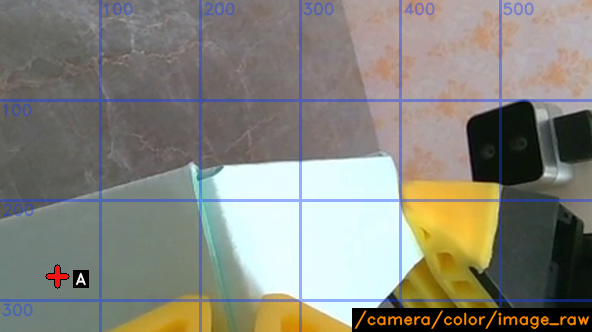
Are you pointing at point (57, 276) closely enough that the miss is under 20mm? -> no
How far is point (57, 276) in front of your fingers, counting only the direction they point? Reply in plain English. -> For the fingertips to be even with point (57, 276), the arm must advance 16mm.
